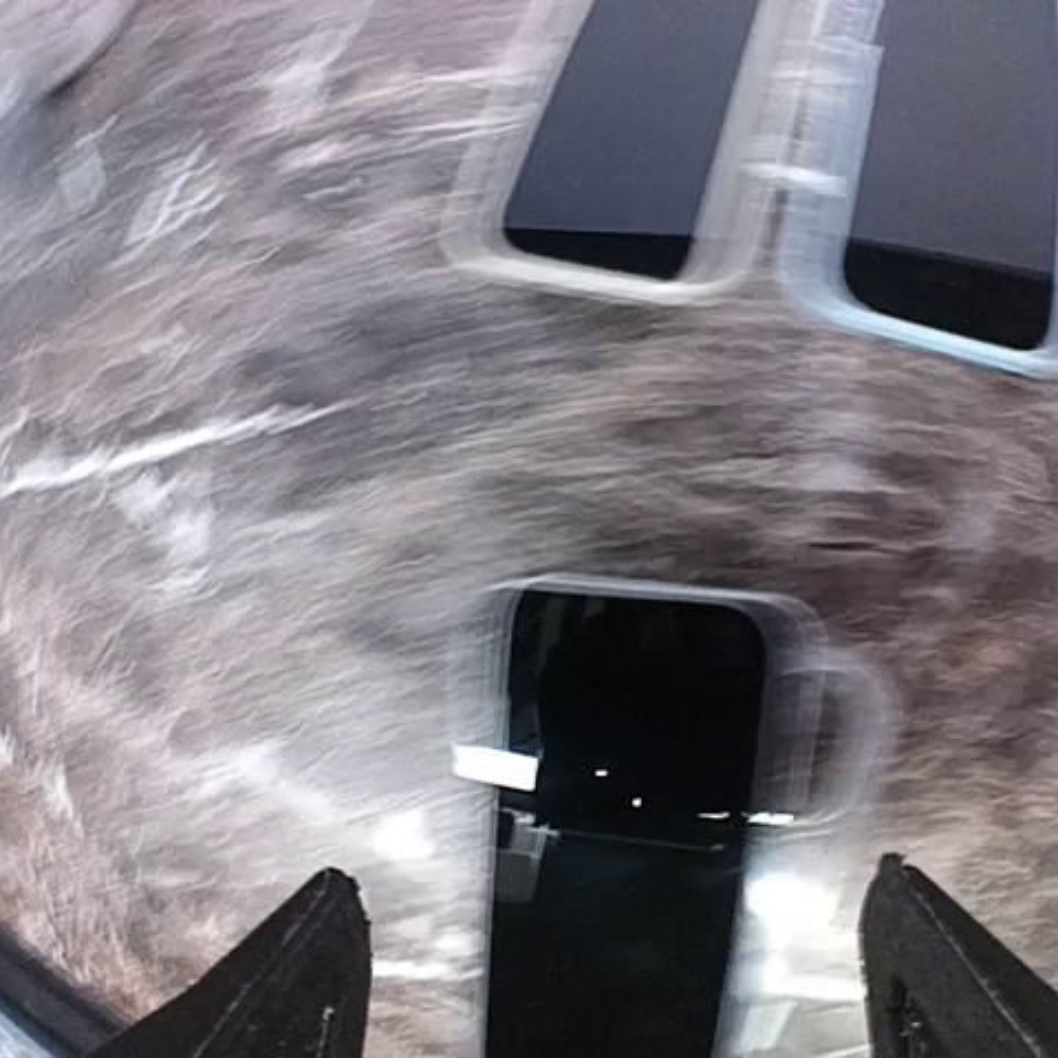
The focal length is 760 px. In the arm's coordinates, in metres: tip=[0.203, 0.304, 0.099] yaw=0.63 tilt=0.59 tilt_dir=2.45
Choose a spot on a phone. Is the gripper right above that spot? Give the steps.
Phone: at (627, 772)
Going straight down, the gripper lands at: (677, 786)
Gap right in the picture ≈ -0.012 m
Gap up in the picture ≈ 0.004 m
Picture right, in the arm's axes = (cos(yaw), sin(yaw)) = (cos(0.63), sin(0.63)) = (0.808, 0.589)
Picture up, in the arm's axes = (-sin(yaw), cos(yaw)) = (-0.589, 0.808)
Move = gap right × picture right + gap up × picture up = -0.012 × (0.808, 0.589) + 0.004 × (-0.589, 0.808) = (-0.012, -0.004) m
Target = tip + move = (0.203, 0.304) + (-0.012, -0.004) = (0.191, 0.300) m
Distance to move = √((-0.012)² + (-0.004)²) = 0.013 m
Lined up (within 0.02 m)? 0.013 < 0.02, so yes
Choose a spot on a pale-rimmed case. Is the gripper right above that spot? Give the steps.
Pale-rimmed case: at (838, 111)
Going straight down, the gripper lands at: (677, 786)
Gap right in the picture ≈ 0.052 m
Gap up in the picture ≈ 0.182 m
Picture right, in the arm's axes = (cos(yaw), sin(yaw)) = (cos(0.63), sin(0.63)) = (0.808, 0.589)
Picture up, in the arm's axes = (-sin(yaw), cos(yaw)) = (-0.589, 0.808)
Move = gap right × picture right + gap up × picture up = 0.052 × (0.808, 0.589) + 0.182 × (-0.589, 0.808) = (-0.065, 0.178) m
Target = tip + move = (0.203, 0.304) + (-0.065, 0.178) = (0.138, 0.482) m
Distance to move = √((-0.065)² + 0.178²) = 0.189 m
Lined up (within 0.02 m)? 0.189 ≥ 0.02, so no
